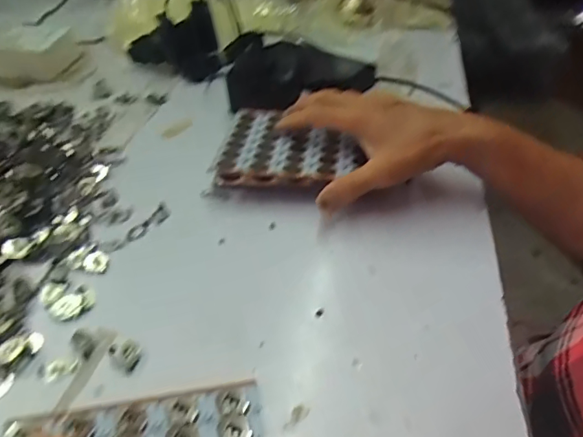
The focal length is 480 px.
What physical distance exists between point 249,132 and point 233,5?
277 millimetres

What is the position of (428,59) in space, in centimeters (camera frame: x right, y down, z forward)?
(18.7, -21.7, 65.3)

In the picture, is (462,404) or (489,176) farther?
(489,176)

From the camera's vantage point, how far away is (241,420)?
0.281 m

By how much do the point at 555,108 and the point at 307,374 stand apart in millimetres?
1353

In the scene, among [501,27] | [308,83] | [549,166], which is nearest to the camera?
[549,166]

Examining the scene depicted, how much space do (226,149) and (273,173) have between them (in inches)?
2.27

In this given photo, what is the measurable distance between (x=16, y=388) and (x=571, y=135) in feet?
5.108

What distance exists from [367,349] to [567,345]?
4.78 inches

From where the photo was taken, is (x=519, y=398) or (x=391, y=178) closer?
(x=519, y=398)

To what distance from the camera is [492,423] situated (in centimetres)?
28.3

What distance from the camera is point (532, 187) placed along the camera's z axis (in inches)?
15.38

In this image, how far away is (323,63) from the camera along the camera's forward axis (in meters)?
0.599

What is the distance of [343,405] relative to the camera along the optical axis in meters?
0.291

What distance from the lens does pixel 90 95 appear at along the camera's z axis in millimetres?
604

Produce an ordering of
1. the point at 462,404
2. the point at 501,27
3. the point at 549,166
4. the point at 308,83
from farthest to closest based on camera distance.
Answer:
the point at 501,27 → the point at 308,83 → the point at 549,166 → the point at 462,404

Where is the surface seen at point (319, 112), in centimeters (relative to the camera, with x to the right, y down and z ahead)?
(2.4, -9.2, 41.4)

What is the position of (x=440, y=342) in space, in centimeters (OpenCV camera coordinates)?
(9.9, 8.3, 31.8)

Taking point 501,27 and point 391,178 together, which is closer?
point 391,178

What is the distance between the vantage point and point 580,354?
277 millimetres

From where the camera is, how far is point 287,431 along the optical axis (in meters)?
0.279

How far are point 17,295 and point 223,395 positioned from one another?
0.182m

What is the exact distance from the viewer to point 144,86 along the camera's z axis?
1.972 feet
